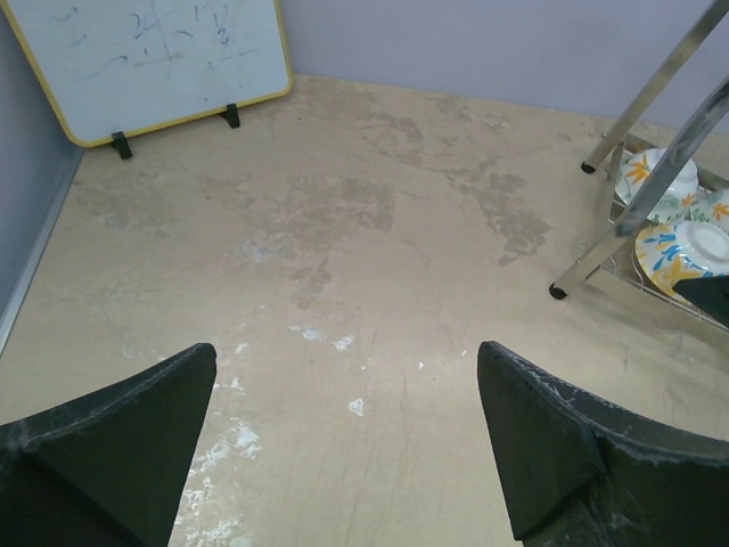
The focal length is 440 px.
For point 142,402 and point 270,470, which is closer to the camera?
point 142,402

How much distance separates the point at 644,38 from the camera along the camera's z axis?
66.7 cm

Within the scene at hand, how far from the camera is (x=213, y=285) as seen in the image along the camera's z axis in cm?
48.6

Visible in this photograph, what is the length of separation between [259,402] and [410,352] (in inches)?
6.61

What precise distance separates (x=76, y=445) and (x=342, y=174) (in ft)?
1.799

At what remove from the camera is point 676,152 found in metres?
0.411

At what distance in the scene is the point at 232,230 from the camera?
526 millimetres

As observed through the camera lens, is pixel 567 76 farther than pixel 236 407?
Yes

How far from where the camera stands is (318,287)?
50.9 cm

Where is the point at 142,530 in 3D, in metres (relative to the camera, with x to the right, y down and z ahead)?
(-0.054, 0.060, 0.103)

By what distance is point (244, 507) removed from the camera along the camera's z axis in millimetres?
385

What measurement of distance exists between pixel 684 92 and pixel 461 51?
405 mm

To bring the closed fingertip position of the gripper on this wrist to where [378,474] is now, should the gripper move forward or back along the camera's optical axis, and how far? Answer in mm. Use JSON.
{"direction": "forward", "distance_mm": 270}

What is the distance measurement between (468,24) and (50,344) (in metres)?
0.670

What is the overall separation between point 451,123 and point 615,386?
0.445 meters

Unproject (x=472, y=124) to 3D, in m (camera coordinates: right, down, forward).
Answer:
(0.164, -0.244, 0.708)

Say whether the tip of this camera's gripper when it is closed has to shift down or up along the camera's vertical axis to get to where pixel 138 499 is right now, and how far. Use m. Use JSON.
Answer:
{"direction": "down", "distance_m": 0.027}

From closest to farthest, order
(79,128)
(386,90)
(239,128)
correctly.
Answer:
(79,128)
(239,128)
(386,90)

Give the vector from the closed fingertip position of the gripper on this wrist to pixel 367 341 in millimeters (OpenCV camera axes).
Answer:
(5, 45, 338)

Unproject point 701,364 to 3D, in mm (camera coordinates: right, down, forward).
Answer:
(418, 109, 552)

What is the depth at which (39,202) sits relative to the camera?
1.637ft

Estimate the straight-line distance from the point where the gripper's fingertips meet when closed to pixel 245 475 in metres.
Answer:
0.312

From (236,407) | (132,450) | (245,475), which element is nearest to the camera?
(132,450)

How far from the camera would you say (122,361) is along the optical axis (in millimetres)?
428

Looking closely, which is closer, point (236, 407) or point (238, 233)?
point (236, 407)

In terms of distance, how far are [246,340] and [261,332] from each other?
0.017 meters

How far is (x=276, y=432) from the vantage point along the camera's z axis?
0.421 m
